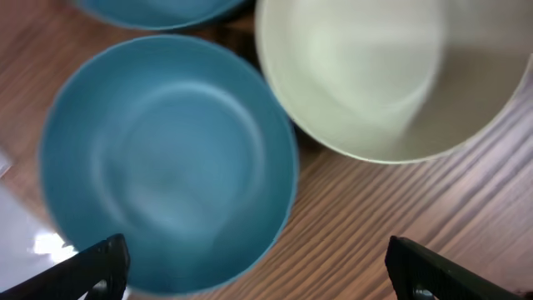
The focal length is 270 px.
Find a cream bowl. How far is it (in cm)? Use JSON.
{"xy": [375, 76], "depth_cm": 24.3}
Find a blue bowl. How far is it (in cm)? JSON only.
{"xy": [167, 158], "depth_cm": 25.2}
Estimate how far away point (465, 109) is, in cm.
21.4
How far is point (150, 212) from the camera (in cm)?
25.4
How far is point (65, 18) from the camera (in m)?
0.252
